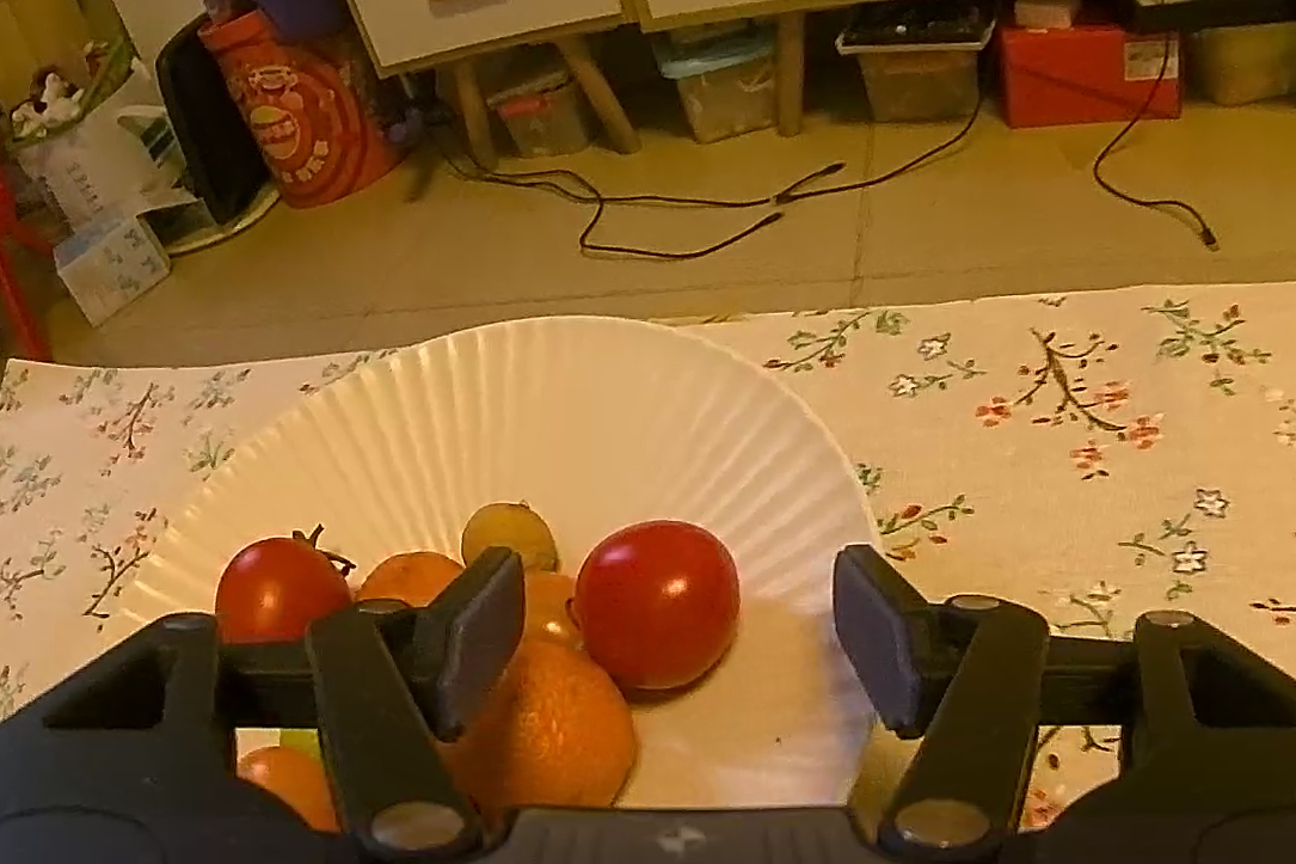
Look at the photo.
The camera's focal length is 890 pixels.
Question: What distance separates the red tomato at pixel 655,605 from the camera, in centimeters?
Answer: ~17.5 cm

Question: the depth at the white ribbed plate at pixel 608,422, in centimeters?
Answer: ~24.7 cm

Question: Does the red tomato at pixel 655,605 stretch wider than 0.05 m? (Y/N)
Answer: N

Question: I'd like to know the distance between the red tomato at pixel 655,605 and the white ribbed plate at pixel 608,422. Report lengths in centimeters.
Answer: ~8.0 cm

